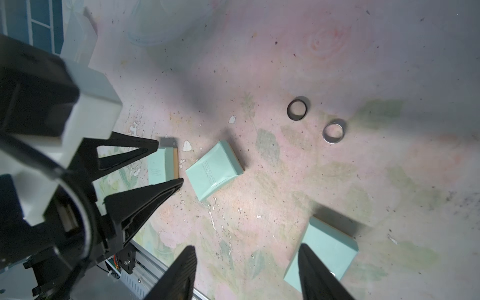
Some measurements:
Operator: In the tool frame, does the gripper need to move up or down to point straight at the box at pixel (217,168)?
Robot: down
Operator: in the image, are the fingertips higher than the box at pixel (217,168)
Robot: no
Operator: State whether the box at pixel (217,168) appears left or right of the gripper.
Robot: left
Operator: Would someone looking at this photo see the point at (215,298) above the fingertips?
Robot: no
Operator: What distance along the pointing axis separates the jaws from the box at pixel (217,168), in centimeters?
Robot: 14.0
